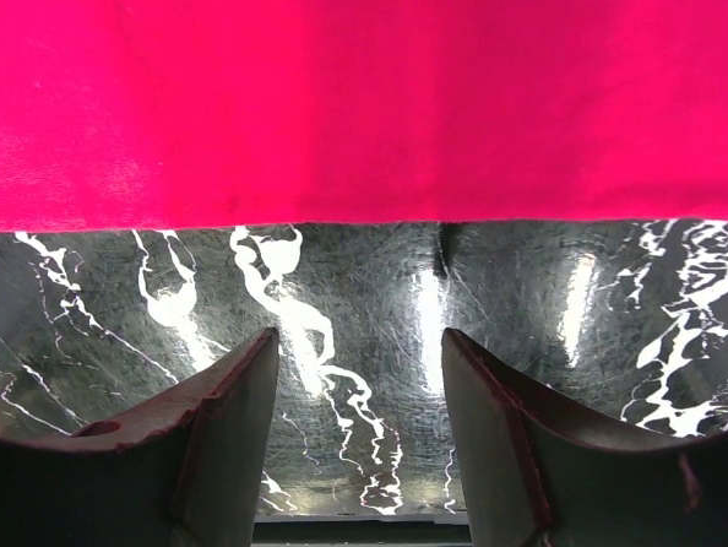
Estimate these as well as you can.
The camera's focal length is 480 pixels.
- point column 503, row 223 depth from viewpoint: 140 mm.
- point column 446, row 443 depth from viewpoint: 223 mm.
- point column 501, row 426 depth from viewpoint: 86 mm.
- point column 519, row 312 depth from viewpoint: 164 mm.
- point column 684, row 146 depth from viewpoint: 120 mm.
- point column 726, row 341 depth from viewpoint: 169 mm.
